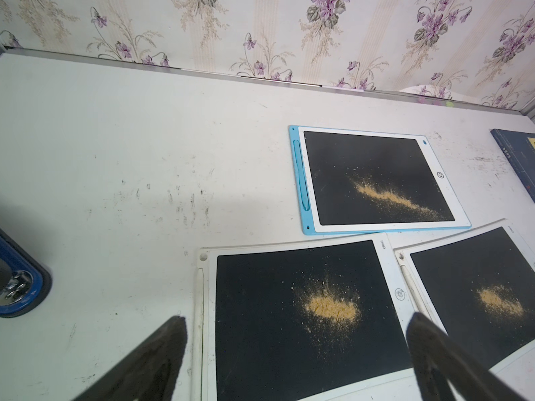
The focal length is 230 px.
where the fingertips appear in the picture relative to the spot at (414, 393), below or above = above
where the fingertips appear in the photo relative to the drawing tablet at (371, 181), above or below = below
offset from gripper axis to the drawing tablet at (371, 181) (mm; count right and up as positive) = 120, -55
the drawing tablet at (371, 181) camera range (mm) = 365
